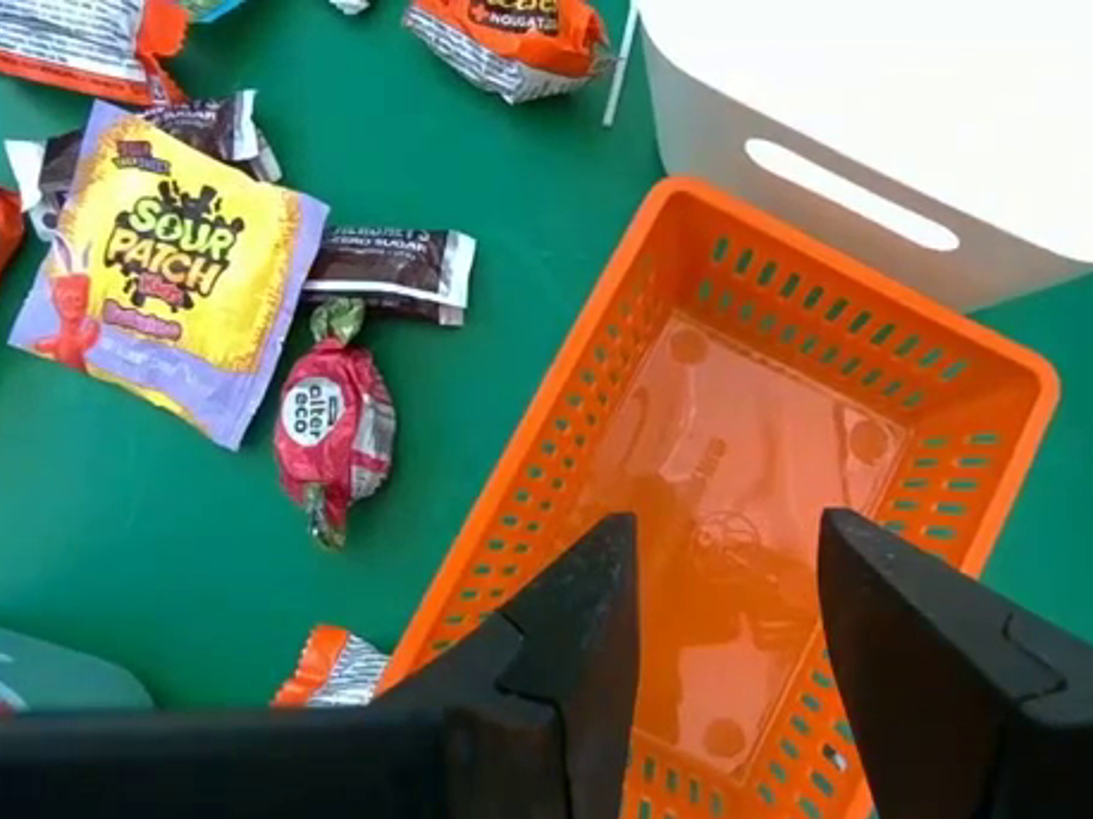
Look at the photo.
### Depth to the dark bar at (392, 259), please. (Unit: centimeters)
~24 cm.

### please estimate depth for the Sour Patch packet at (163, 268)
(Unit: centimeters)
~23 cm.

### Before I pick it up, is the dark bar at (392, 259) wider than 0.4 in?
Yes.

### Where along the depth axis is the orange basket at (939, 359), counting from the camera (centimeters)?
~21 cm.

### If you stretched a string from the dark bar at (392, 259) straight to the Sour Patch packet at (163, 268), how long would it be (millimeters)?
~66 mm.

